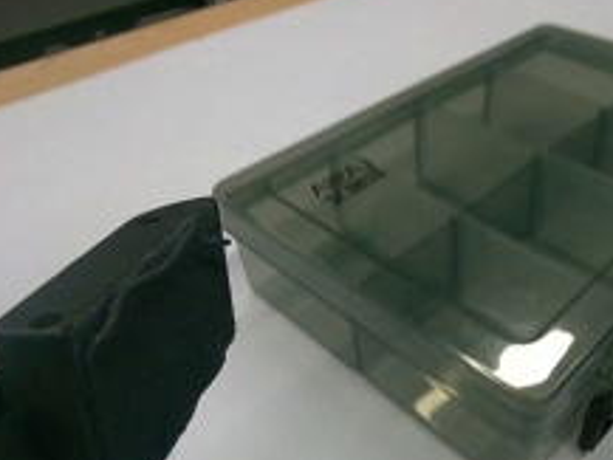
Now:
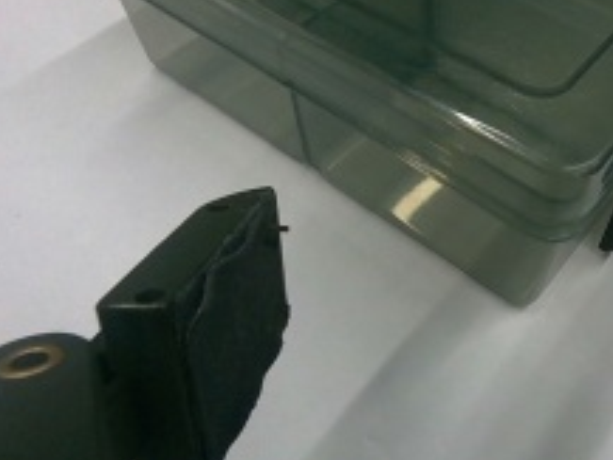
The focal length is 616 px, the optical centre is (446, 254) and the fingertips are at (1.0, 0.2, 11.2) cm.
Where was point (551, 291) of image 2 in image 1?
out of view
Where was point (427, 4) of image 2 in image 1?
[451, 258]
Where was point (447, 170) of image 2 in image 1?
[453, 388]
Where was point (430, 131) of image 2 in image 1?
[439, 360]
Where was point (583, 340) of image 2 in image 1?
out of view
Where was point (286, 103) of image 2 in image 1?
[347, 328]
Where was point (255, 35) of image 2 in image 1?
[326, 284]
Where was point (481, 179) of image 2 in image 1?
[475, 396]
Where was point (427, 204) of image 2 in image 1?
[441, 409]
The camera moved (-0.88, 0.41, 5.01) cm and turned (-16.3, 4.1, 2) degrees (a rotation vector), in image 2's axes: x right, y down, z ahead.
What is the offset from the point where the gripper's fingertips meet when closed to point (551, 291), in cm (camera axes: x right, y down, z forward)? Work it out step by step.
Match in image 1: out of view, so can't triangulate
Depth ≈ 13.9 cm
Right of the camera = (x - centre x) · depth / focal length = (551 - 446) · 13.9 / 616 = 2.4 cm
Down from the camera = (y - centre y) · depth / focal length = (291 - 254) · 13.9 / 616 = 0.8 cm
Offset = (right, down, depth) - fingertips = (2.4, 0.8, 13.9) - (1.0, 0.2, 11.2) = (1.4, 0.6, 2.7) cm
Between the fingers? no
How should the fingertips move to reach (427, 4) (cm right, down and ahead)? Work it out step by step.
Match in image 1: (451, 258)
Lens distortion: small
Corrected for the turn = (451, 258) rotated by (16.3, -4.1, -2) degrees = (403, 79)
Shift in y = 79 - 4 = 75 px
Pixels from centre = 79 - 254 = -175 px
Depth = (focal length · move down - pixels from centre · move ahead) / shift = (616 · 0.41 - (-175) · 5.01) / 75 = (252.56 - (-876.75)) / 75 = 1129.31 / 75 = 15.1 cm
Right of the camera = (x - centre x) · depth / focal length = (427 - 446) · 15.1 / 616 = -0.5 cm
Down from the camera = (y - centre y) · depth / focal length = (4 - 254) · 15.1 / 616 = -6.1 cm
Offset = (right, down, depth) - fingertips = (-0.5, -6.1, 15.1) - (1.0, 0.2, 11.2) = (-1.5, -6.3, 3.9) cm
Between the fingers? no
